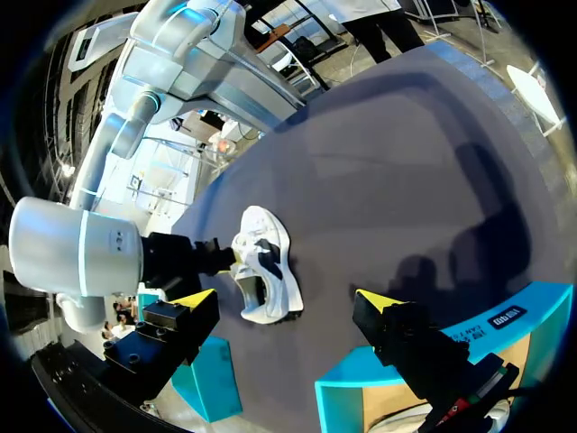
**Give the 3D distance separating the spot at (186, 146) and the spot at (315, 308). (Unit: centimetres) Roughly is fine.**
350 cm

**Does the spot at (186, 146) appear closer to the camera than the spot at (340, 292) in this picture? (Y/N)**
N

**From where this photo was taken, how far away is the spot at (315, 308)? (Unit: centimetres) Roughly is fine.**
36 cm

**Would you say the spot at (187, 164) or the spot at (180, 82) is farther from the camera?**
the spot at (187, 164)

**Please tell me the depth of the spot at (186, 82) as seen from the camera. (Unit: centimetres) Roughly is fine.**
47 cm

**Find the distance between the spot at (322, 244) and the camera. (Unit: centimetres) Roughly is fine.**
38 cm

